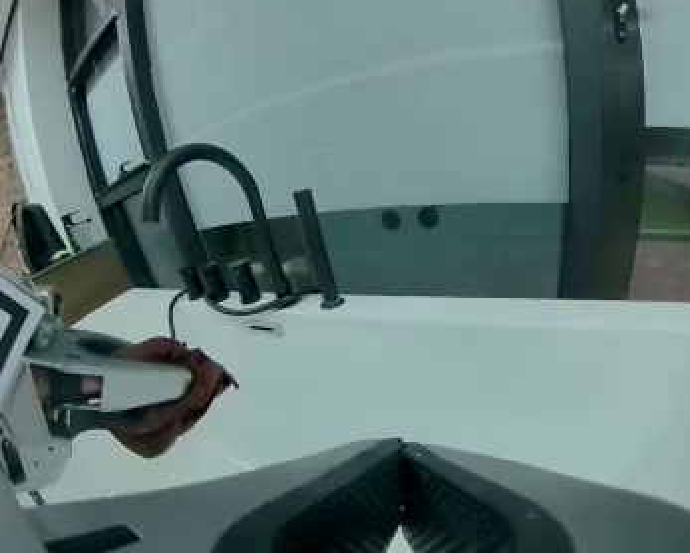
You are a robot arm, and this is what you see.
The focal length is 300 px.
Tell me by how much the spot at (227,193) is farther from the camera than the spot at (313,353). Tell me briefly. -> Something like 709mm.
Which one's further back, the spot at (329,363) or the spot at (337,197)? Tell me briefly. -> The spot at (337,197) sits farther back.
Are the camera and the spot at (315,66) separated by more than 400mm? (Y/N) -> Y
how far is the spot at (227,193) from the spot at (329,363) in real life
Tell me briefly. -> Roughly 979mm.
